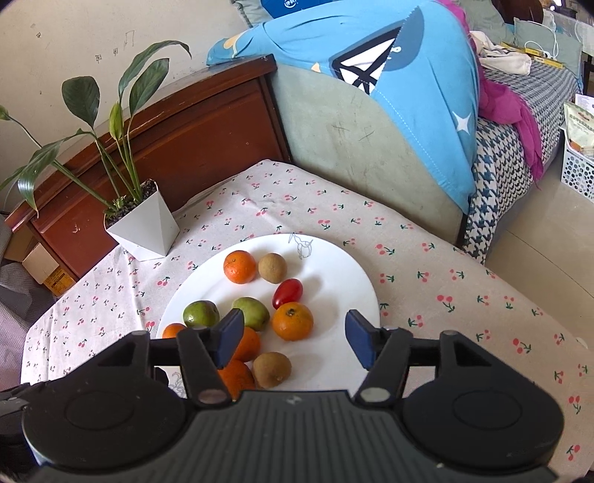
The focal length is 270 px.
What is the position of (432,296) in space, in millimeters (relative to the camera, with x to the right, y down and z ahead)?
(116, 39, 207)

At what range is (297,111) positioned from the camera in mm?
397

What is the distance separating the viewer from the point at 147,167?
14.32 inches

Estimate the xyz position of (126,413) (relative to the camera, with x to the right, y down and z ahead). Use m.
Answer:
(-0.036, 0.035, 0.044)

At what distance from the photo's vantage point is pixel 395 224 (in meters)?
0.270

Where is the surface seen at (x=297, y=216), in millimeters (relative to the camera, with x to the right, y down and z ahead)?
(6, -39, 327)

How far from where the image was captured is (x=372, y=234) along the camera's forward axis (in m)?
0.270

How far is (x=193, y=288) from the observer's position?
0.274 m

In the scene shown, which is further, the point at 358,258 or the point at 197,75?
the point at 197,75

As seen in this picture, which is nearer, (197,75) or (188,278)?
(188,278)

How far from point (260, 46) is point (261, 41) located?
14 mm

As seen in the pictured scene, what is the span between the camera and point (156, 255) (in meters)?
0.350

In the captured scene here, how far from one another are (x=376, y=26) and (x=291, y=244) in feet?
0.783

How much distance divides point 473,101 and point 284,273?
245 millimetres

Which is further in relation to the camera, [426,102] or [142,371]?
[426,102]

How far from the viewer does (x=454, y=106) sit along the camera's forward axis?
0.196 metres

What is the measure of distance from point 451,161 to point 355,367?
8.35 inches

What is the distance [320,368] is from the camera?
189 millimetres

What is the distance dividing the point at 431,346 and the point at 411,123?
0.758ft

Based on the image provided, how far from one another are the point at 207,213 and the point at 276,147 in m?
0.175

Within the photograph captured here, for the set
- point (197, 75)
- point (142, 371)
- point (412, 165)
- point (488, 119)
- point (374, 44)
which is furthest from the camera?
point (197, 75)

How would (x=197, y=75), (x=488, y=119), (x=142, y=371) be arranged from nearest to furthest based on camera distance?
(x=142, y=371), (x=488, y=119), (x=197, y=75)

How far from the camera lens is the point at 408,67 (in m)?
0.196
